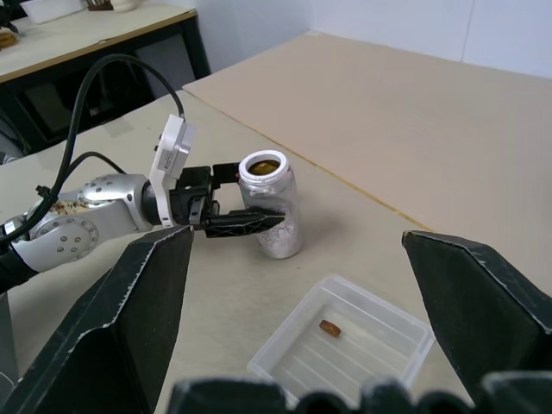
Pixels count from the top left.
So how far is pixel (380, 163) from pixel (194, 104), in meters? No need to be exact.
That's roughly 0.42 meters.

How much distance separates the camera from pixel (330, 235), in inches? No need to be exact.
Roughly 15 inches.

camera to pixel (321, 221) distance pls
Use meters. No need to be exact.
0.39 meters, roughly.

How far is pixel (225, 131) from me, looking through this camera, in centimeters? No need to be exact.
59 centimeters from the camera.

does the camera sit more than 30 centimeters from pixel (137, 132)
Yep

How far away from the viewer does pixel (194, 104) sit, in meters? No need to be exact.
Estimated at 0.70 meters.

